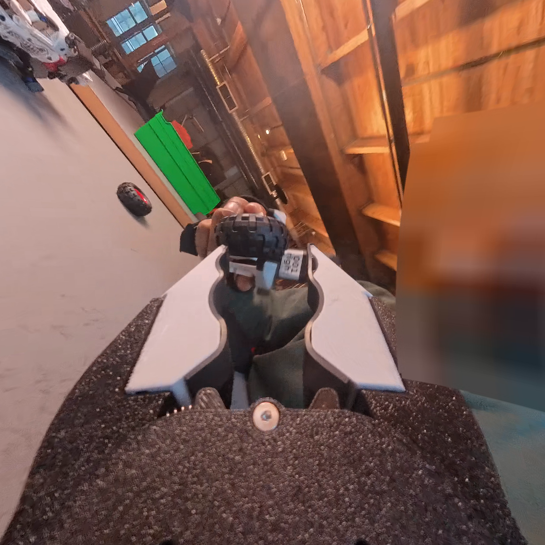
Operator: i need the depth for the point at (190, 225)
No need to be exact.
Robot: 29 centimeters.
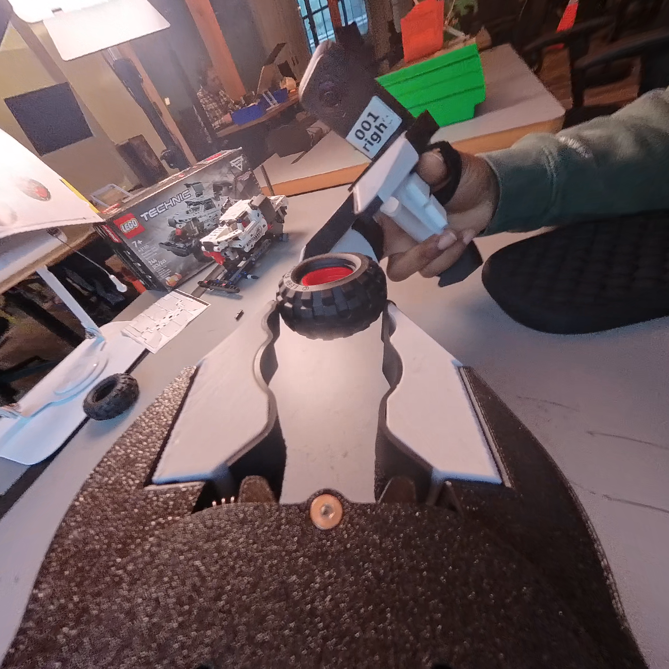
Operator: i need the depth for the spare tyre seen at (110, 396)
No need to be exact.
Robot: 31 centimeters.
